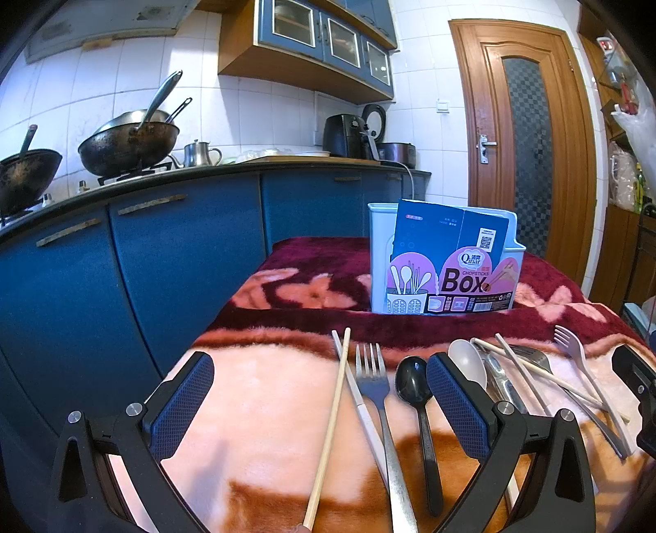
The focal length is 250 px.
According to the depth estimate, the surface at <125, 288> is 0.403 m from the camera.
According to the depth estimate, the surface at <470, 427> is 0.064 m from the camera.
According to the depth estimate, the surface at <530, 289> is 0.291 m from the camera.
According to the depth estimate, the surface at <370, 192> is 0.984 m from the camera.
